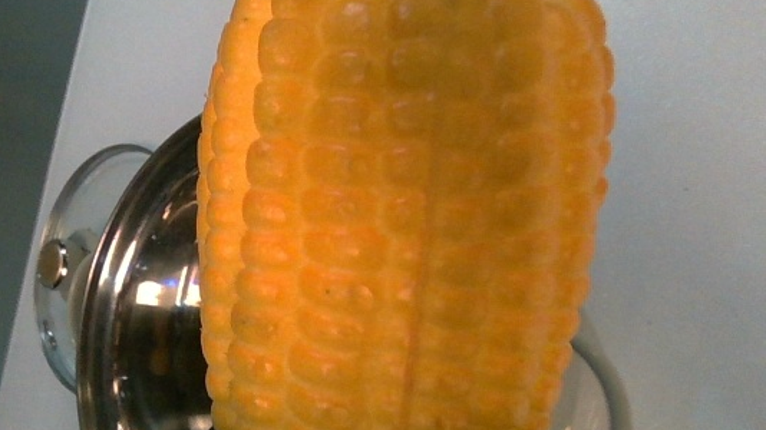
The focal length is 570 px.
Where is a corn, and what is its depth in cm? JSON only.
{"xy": [408, 122], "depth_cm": 6.0}
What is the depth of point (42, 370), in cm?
58.1
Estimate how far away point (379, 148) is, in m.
0.060
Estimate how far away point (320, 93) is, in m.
0.062
